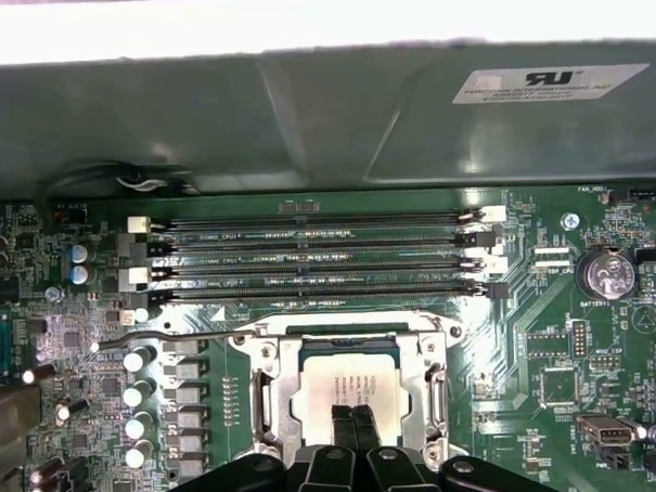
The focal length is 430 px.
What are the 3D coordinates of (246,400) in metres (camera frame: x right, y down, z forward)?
(-0.035, 0.067, 0.185)

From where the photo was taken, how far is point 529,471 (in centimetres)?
18.5

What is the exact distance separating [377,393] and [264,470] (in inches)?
3.44

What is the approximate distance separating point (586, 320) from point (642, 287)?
0.029 metres

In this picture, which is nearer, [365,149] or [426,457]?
[365,149]

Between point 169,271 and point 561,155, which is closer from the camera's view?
point 561,155

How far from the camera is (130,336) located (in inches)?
7.28

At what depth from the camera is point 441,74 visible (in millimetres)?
75

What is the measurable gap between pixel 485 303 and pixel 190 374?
0.130 metres

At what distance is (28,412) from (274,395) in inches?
4.13

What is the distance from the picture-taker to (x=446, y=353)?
182mm

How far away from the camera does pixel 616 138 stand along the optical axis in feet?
0.402

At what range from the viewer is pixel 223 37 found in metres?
0.040

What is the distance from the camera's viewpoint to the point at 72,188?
167mm

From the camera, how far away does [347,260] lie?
0.608 ft

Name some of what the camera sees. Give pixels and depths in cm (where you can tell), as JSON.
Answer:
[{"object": "cpu cover", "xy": [269, 399], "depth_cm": 17.9}, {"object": "thin wire lever", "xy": [161, 338]}]

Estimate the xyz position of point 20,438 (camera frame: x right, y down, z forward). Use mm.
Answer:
(-132, 82, 179)
